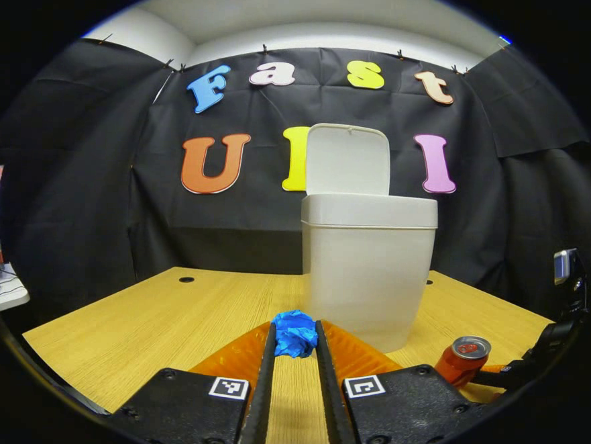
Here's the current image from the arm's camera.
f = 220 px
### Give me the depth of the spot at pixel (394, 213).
about 24.4 centimeters

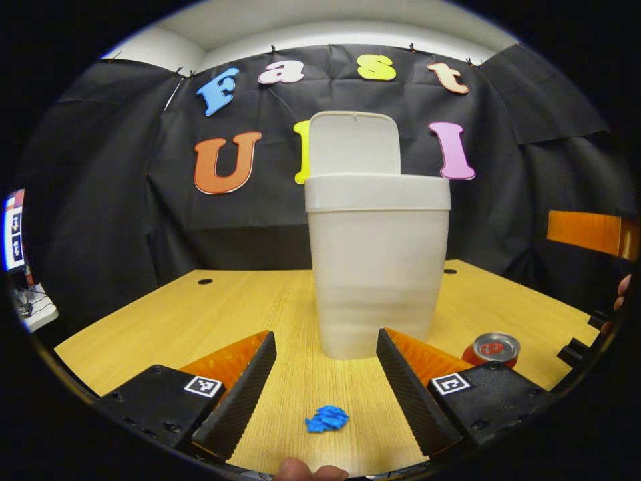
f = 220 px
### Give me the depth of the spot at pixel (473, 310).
about 36.1 centimeters

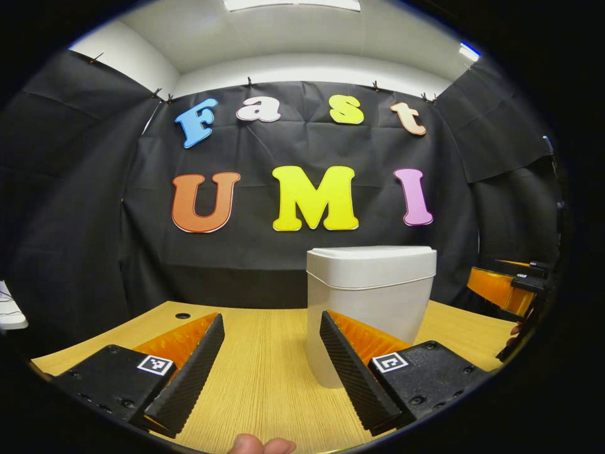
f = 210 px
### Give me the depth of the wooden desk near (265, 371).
about 30.4 centimeters

